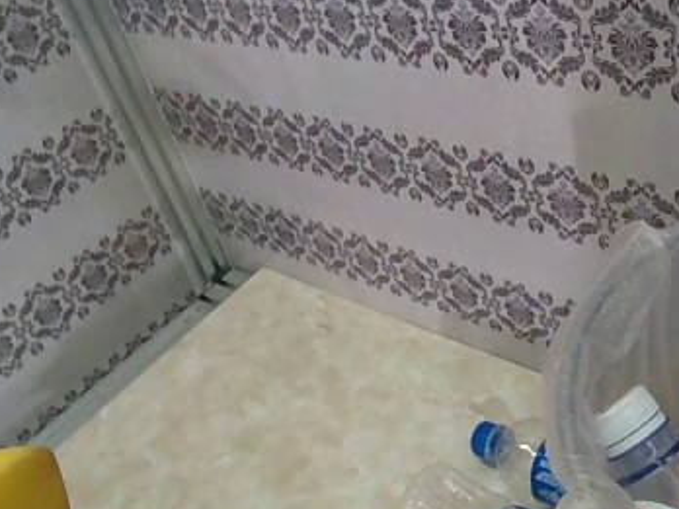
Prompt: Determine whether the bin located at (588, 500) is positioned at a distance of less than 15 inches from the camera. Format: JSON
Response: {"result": true}

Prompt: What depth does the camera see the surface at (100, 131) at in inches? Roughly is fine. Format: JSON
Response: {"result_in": 34}

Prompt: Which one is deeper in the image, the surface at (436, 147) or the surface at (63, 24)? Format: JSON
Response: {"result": "surface at (63, 24)"}

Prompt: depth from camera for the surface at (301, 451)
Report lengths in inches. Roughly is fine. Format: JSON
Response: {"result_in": 28}

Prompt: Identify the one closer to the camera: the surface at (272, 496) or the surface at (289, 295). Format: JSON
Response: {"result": "surface at (272, 496)"}

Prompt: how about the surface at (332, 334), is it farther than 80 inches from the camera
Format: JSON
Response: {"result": false}

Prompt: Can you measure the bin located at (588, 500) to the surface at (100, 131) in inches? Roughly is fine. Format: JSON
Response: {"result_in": 28}

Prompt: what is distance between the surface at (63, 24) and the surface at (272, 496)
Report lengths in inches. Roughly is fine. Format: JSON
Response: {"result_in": 20}

